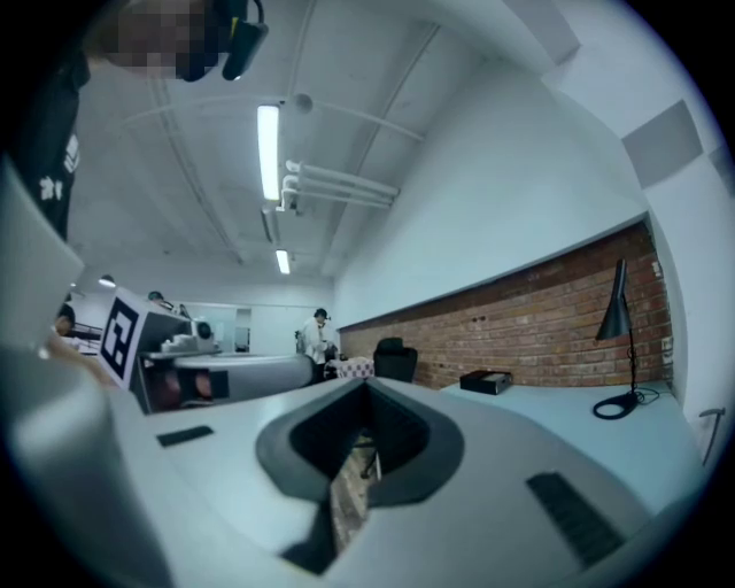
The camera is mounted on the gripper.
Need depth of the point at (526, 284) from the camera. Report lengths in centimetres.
77.4 centimetres
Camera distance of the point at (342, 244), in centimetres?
351.0 centimetres
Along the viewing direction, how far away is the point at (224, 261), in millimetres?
4040 millimetres
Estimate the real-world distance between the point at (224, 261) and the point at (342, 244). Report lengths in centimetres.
367.1 centimetres
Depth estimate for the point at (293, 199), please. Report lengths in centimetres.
190.8 centimetres
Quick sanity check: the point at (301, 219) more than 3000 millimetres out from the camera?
No
